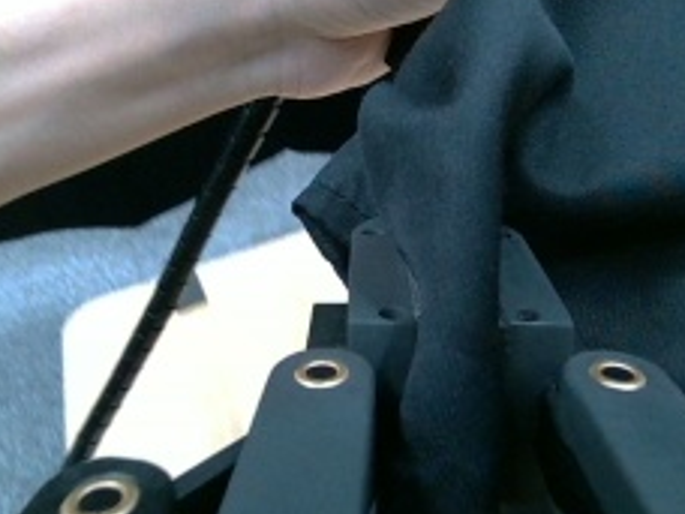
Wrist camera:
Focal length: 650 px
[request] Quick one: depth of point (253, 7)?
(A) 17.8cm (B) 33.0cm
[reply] A
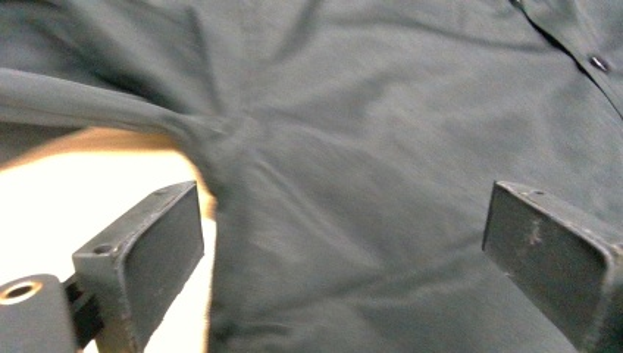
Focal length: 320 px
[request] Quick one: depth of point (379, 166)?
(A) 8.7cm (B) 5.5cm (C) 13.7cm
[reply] C
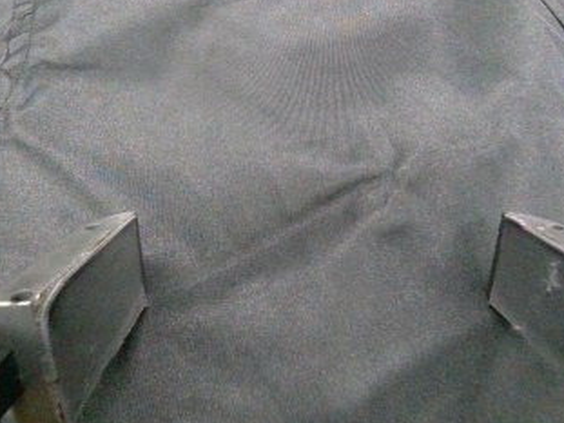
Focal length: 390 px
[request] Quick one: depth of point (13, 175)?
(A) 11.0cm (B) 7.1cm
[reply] A
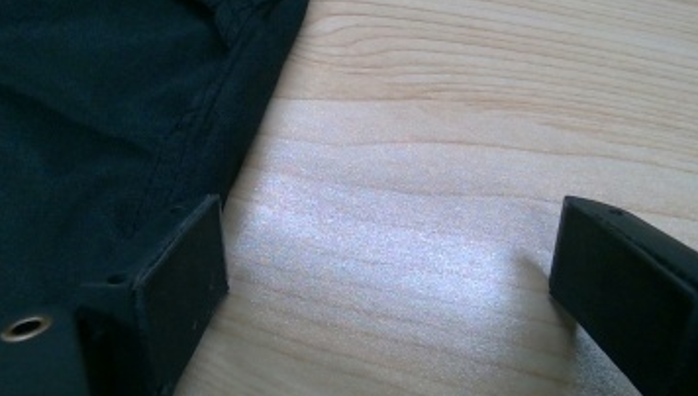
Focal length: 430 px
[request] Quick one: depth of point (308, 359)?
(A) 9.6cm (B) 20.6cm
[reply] A
